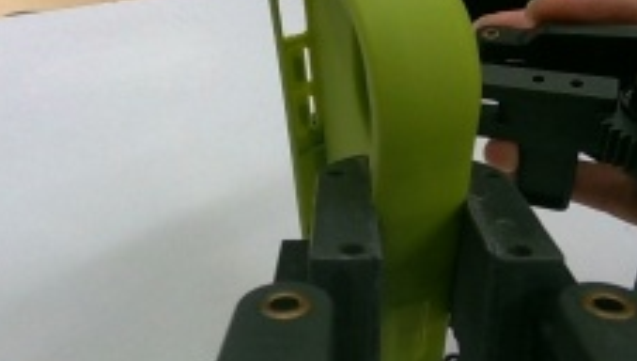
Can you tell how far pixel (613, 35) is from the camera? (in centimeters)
16.7 cm

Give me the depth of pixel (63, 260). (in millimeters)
269 mm

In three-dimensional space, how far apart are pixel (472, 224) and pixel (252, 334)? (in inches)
1.4 in

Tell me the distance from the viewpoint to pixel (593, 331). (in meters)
0.061 m

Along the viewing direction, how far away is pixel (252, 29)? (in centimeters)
49.4 cm

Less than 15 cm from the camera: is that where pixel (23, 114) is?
No

